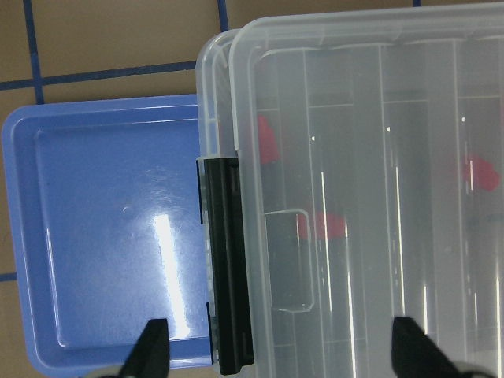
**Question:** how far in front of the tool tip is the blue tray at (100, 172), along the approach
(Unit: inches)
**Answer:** around 12.0 inches

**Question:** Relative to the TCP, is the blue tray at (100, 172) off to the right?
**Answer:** no

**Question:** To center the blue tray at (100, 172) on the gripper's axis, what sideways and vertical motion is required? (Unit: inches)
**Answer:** left by 8.1 inches; up by 1.9 inches

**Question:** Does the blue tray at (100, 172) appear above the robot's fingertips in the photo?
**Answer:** yes

